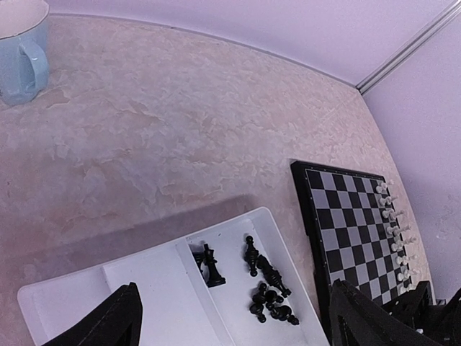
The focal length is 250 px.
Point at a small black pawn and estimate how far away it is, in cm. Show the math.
Position in the image: (252, 254)
Opposite edges: (250, 274), (253, 238)
Apparent span = sqrt((253 - 250)^2 + (274 - 238)^2) = 36 px
Real span ≈ 4.1 cm
Depth = focal length * real span / apparent span = 250 * 4.1 / 36 = 28.5 cm
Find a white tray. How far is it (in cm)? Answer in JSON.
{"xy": [186, 313], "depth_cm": 22.4}
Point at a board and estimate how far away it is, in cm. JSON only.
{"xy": [346, 225], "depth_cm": 37.0}
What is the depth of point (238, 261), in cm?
27.5
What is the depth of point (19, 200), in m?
0.189
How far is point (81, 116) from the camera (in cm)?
26.0
